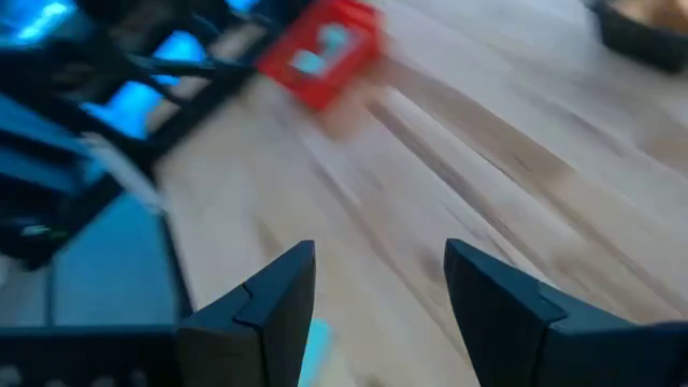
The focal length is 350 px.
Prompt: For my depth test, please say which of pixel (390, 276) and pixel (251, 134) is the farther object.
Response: pixel (251, 134)

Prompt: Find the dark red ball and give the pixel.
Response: No dark red ball in this image

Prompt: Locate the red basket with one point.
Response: (321, 48)

